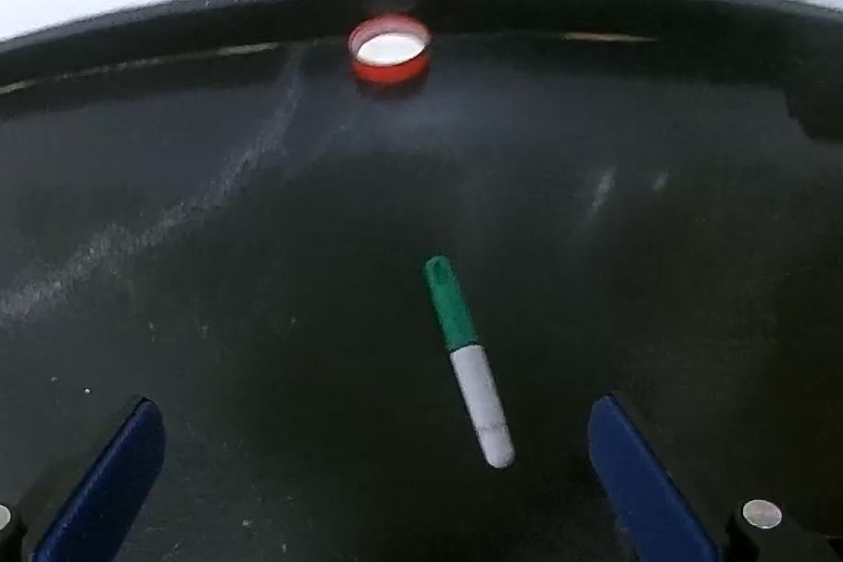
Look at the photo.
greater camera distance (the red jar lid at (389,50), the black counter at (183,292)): The red jar lid.
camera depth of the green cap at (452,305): 26.2 cm.
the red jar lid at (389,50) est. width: 5.1 cm.
